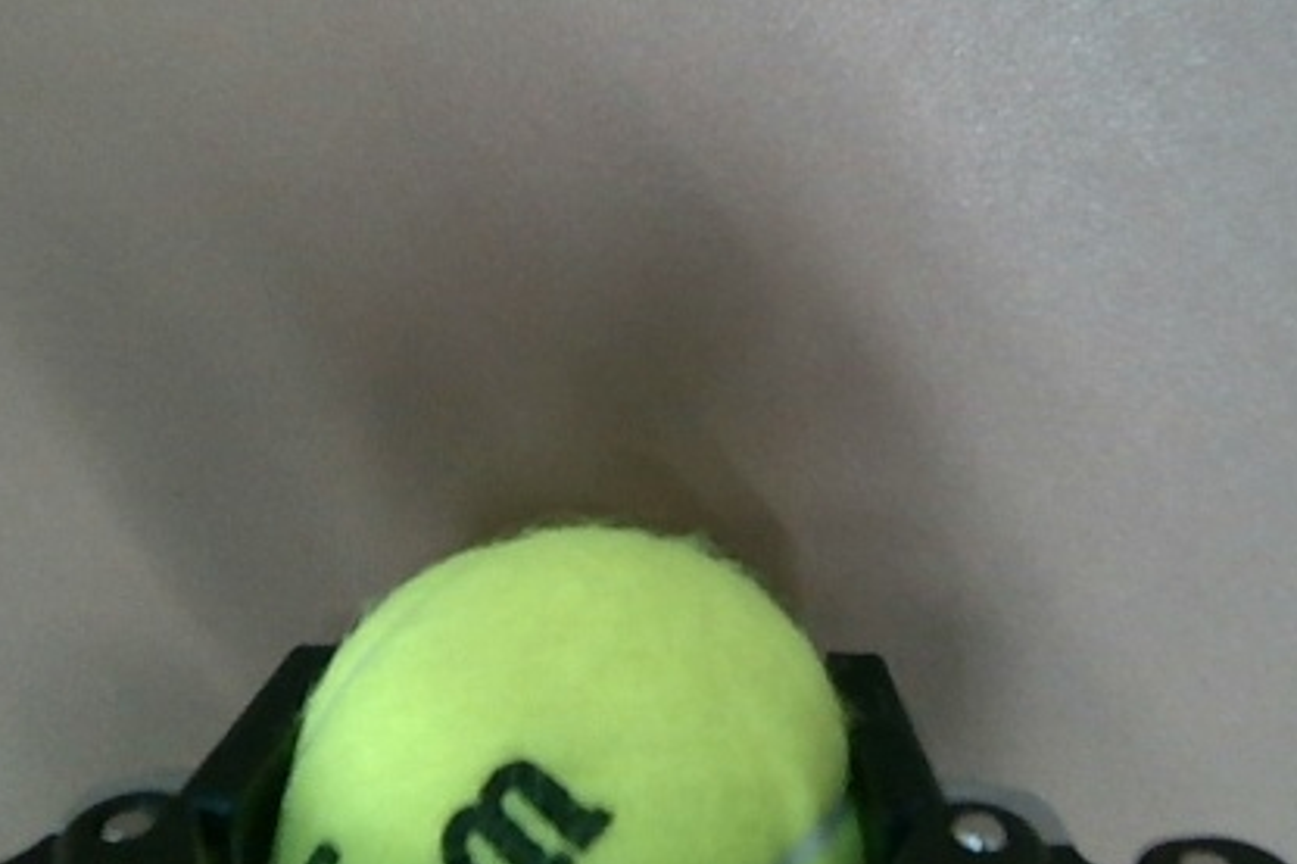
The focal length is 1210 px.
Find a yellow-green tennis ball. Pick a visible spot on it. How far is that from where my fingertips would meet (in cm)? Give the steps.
Where the fingertips would meet: at (595, 709), depth ≈ 16.4 cm
Yellow-green tennis ball: at (565, 793), depth ≈ 11.1 cm
Ahead = object depth − fingertip depth = 11.1 − 16.4 = -5.3 cm
Right of the fingertips ≈ 0.1 cm
Down from the fingertips ≈ -1.1 cm
Distance = √(ahead² + right² + down²) = √((-5.3)² + 0.1² + (-1.1)²) = 5.4 cm
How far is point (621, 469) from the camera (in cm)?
16.2
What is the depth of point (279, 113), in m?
0.158
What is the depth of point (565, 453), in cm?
16.2
